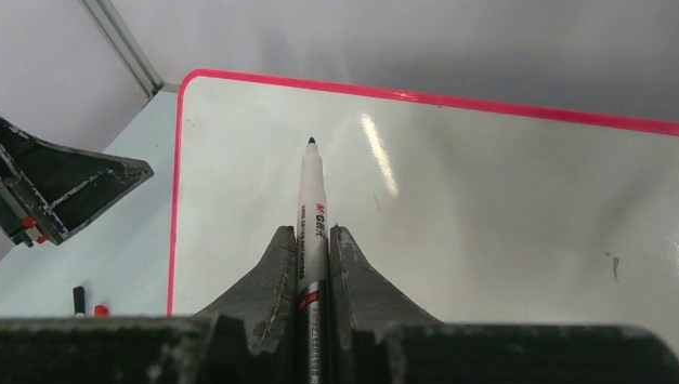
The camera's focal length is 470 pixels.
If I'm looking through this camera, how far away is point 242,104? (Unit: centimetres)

33.1 cm

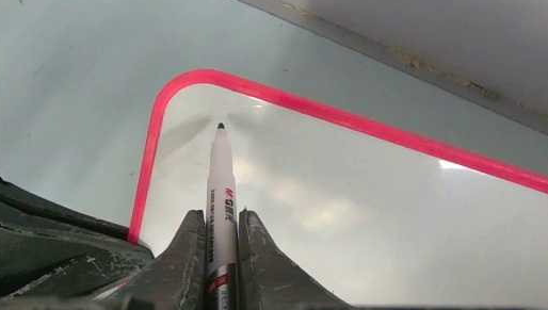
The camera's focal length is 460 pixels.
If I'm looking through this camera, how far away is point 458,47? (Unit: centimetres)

47.1 cm

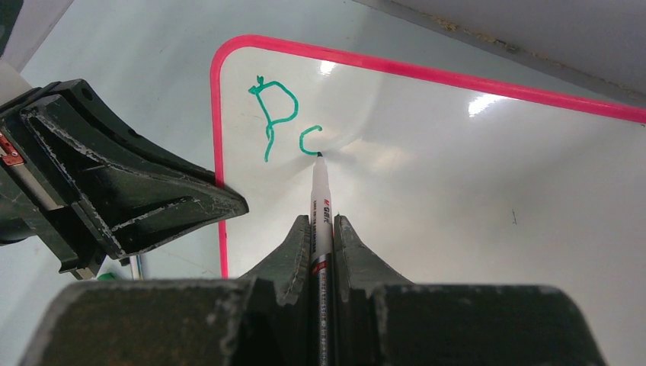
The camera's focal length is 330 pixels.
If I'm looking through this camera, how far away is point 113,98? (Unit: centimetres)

43.1 cm

